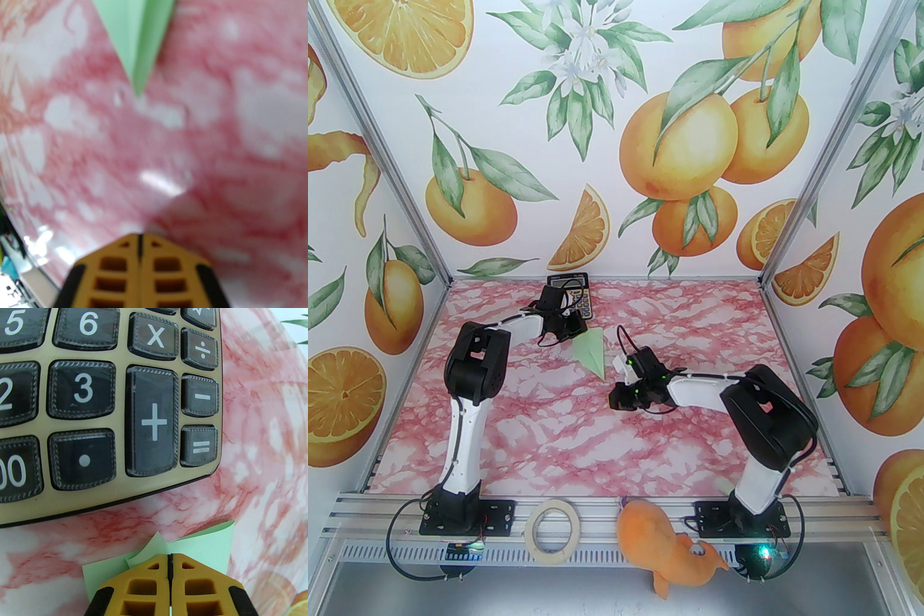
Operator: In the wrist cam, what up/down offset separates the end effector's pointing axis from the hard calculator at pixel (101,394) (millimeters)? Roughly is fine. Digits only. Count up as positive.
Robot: +75
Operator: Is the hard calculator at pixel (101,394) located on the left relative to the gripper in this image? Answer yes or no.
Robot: yes
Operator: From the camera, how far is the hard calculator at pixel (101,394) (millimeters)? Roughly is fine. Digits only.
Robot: 51
